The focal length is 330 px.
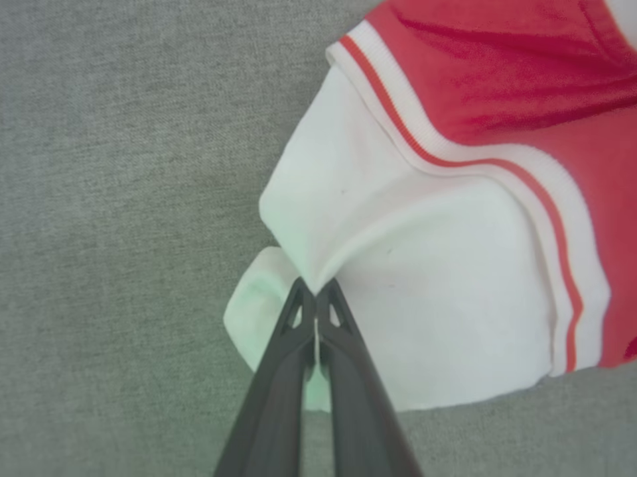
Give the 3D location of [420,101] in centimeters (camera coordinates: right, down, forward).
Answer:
(3.2, -4.4, 10.3)

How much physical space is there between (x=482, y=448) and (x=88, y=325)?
0.535 ft

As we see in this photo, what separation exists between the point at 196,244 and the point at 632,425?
0.199 meters

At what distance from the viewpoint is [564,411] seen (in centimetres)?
13.3

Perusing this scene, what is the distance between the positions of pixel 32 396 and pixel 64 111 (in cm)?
11.2

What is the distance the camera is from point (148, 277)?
124 mm

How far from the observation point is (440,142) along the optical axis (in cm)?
10.4

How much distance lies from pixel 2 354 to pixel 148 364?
5.9 centimetres

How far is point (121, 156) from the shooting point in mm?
123

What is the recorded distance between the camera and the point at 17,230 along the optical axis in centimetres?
12.3

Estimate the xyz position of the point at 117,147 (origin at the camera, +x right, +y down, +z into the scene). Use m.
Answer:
(-0.076, -0.035, 0.123)

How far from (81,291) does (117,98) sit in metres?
0.075

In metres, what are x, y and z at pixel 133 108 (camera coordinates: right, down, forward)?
(-0.071, -0.050, 0.123)

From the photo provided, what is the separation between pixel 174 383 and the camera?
0.414 feet

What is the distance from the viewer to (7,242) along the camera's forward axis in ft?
0.403

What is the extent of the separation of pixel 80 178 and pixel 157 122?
36 millimetres

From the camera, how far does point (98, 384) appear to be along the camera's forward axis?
12.6 cm

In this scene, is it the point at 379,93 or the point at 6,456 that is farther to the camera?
the point at 6,456

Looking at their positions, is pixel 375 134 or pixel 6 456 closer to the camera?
pixel 375 134

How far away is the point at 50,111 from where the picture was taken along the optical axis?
0.122m
